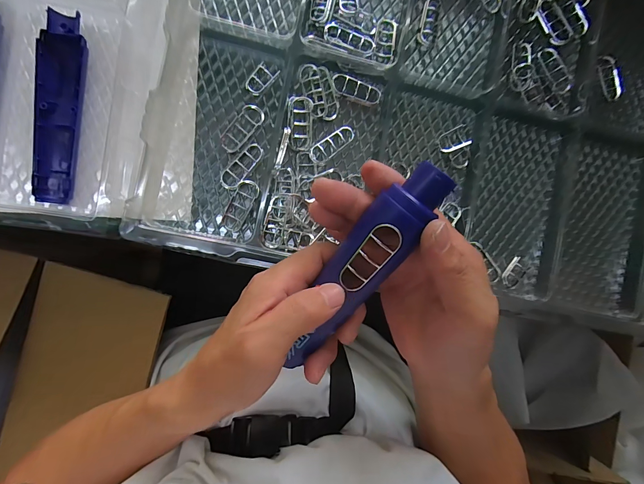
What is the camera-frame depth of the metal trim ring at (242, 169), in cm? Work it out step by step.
Edges: (260, 147), (222, 186)
Real span across the view ≈ 5.4 cm
Span in the image = √((260 − 222)² + (186 − 147)²) = 54 px
Focal length ≈ 320 px
Distance from the camera = focal length × real span / span in the image = 320 × 5.4 / 54 = 32.0 cm
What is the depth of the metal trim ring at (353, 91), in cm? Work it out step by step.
Edges: (331, 79), (380, 99)
Real span across the view ≈ 5.4 cm
Span in the image = √((380 − 331)² + (99 − 79)²) = 53 px
Distance from the camera = focal length × real span / span in the image = 320 × 5.4 / 53 = 32.6 cm
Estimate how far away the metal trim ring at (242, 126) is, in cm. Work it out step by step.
Edges: (259, 107), (223, 148)
Real span across the view ≈ 5.4 cm
Span in the image = √((259 − 223)² + (148 − 107)²) = 55 px
Distance from the camera = focal length × real span / span in the image = 320 × 5.4 / 55 = 31.4 cm
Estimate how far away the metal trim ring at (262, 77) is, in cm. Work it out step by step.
Edges: (275, 69), (253, 95)
Real span across the view ≈ 3.5 cm
Span in the image = √((275 − 253)² + (95 − 69)²) = 34 px
Distance from the camera = focal length × real span / span in the image = 320 × 3.5 / 34 = 32.9 cm
